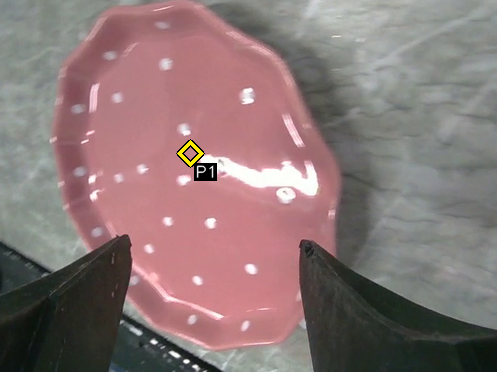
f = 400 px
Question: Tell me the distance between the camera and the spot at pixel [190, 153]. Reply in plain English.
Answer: The estimated depth of the spot at pixel [190, 153] from the camera is 22 cm.

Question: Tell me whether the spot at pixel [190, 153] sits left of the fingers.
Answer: yes

